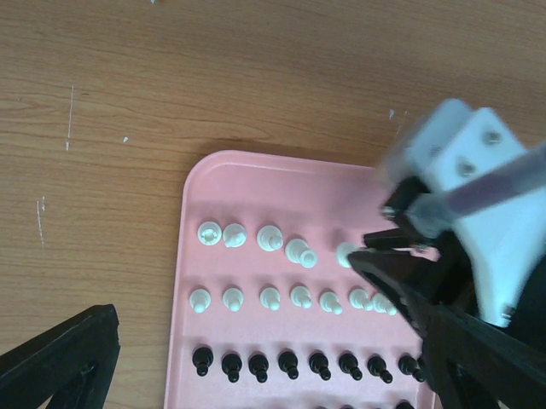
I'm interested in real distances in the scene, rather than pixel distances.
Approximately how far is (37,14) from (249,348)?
0.29 metres

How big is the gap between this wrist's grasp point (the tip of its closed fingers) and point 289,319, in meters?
0.18

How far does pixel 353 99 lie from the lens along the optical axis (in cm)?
27.3

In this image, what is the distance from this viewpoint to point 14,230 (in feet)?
0.77

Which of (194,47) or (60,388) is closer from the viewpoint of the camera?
(60,388)

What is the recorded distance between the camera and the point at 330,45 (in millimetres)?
268

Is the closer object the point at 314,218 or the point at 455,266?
the point at 455,266

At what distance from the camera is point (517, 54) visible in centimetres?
29.6

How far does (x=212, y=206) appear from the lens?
25.3cm

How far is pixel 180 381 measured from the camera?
0.826 ft

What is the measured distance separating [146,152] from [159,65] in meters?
0.07

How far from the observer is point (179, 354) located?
25.0 cm

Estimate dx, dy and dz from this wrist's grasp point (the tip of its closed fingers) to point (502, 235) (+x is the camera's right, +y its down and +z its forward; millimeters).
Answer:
(84, -24, 24)

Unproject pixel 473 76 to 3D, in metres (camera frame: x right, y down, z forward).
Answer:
(0.179, -0.114, 0.290)

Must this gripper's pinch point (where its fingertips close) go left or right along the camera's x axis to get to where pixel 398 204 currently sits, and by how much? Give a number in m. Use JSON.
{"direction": "right", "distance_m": 0.049}

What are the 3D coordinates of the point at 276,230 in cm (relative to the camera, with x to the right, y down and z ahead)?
(0.5, 1.9, 25.7)

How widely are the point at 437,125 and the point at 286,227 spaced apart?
157mm

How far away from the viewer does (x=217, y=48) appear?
9.97 inches

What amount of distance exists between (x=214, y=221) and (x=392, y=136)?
0.16 m

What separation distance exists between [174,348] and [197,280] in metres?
0.05

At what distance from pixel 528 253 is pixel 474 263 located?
0.02 metres

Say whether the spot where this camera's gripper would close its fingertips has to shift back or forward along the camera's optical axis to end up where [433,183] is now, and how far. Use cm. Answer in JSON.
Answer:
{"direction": "forward", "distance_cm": 2.0}

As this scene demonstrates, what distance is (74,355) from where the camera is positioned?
0.07m

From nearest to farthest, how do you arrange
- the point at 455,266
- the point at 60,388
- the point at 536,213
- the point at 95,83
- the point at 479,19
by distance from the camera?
the point at 60,388, the point at 536,213, the point at 455,266, the point at 95,83, the point at 479,19

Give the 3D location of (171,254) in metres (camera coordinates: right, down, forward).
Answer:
(-0.075, 0.036, 0.252)

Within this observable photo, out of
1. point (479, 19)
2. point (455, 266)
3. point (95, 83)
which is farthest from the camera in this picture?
point (479, 19)
